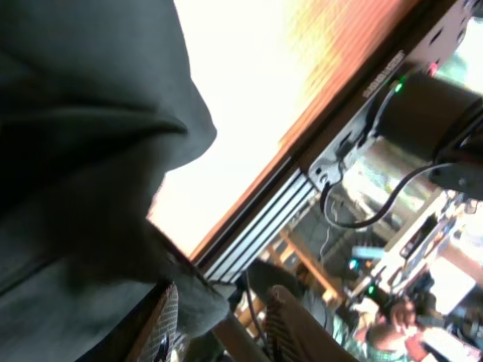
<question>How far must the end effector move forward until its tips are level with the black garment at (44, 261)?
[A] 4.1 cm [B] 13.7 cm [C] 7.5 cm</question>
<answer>A</answer>
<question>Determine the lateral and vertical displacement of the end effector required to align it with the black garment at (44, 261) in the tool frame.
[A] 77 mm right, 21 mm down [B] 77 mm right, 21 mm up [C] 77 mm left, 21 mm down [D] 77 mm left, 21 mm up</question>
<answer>C</answer>
